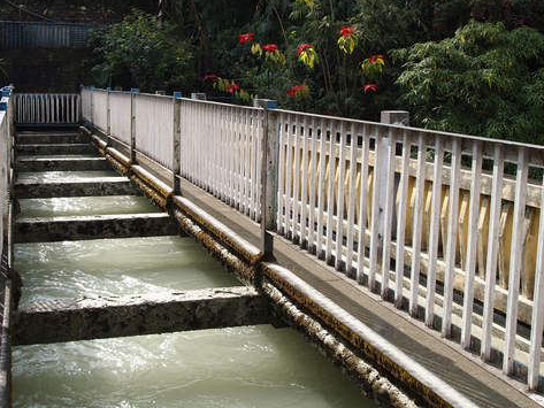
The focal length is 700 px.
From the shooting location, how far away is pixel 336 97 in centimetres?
1138

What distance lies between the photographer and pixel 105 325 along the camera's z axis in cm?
424

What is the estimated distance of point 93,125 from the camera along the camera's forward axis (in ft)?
49.1

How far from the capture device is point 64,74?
20238 mm

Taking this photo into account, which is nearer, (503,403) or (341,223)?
(503,403)

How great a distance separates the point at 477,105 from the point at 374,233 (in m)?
6.28

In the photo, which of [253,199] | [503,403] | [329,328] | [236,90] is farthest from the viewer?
[236,90]

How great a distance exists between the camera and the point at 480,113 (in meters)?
9.48

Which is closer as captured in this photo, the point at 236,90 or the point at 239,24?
the point at 236,90

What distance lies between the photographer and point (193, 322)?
4.41m

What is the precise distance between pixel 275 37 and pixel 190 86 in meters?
2.47

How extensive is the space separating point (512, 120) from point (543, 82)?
0.67 m

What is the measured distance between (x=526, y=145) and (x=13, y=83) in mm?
19393

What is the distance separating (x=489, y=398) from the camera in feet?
9.54

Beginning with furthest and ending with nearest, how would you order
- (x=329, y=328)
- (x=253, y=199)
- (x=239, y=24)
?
(x=239, y=24)
(x=253, y=199)
(x=329, y=328)

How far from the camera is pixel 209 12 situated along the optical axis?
17536 millimetres

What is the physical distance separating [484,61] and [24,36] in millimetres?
15836

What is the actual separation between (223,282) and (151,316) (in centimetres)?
149

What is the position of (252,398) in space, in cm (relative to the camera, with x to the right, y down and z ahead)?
(-11, 103, 378)

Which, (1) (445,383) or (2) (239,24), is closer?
(1) (445,383)

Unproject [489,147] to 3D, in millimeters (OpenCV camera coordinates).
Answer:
(855, -223, 2816)

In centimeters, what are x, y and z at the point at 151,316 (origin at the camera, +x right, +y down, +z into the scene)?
(-74, 69, 431)

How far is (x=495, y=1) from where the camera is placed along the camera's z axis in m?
10.3
